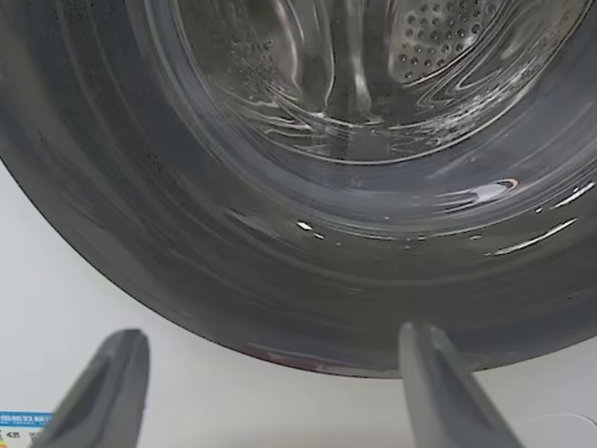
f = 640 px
Give me the range from the camera to the point at <510, 40>. (Unit: cm) Say it as you would aloud.
Forty-three centimetres
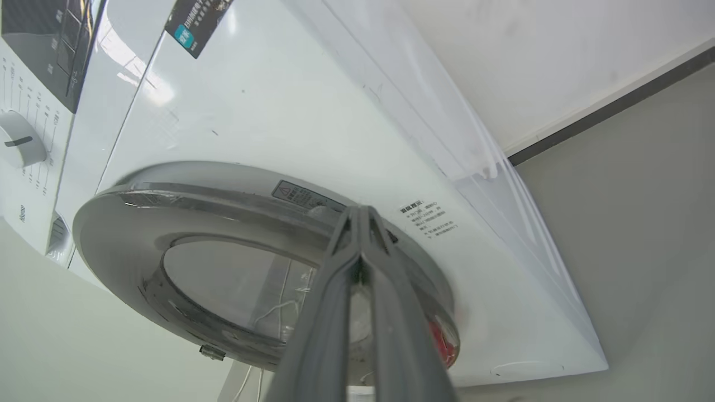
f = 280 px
Give me the range from the camera to the point at <595, 139>. (Unit: cm) Say it as you would aloud.
Seventy-three centimetres
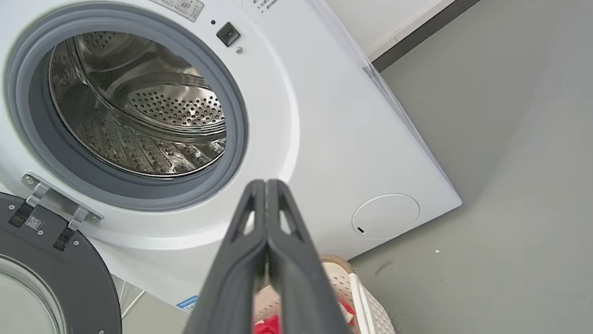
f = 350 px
Give me the range from the camera to the point at <75, 277>. (Unit: cm) Say it as you would aloud.
Fifty-three centimetres
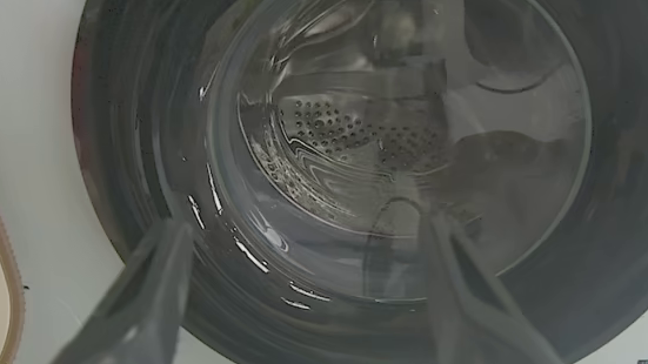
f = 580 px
Give me the range from the camera to the point at <31, 291>. (Unit: cm) Say it as you would aloud.
Sixty-two centimetres
